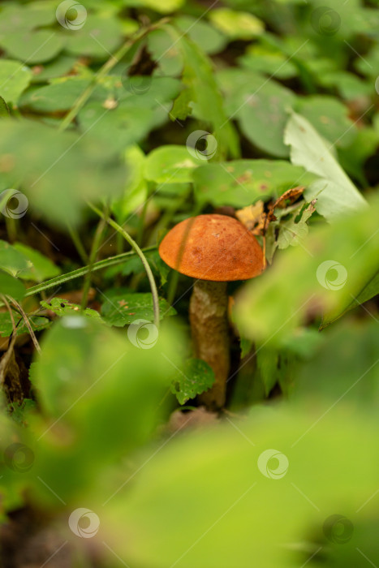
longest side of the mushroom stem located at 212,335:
7.4 centimeters
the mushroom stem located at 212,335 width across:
2.0 centimeters
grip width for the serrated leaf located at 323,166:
2.8 centimeters
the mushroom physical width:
5.1 centimeters
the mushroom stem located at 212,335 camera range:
38.1 centimeters
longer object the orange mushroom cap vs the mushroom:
the mushroom
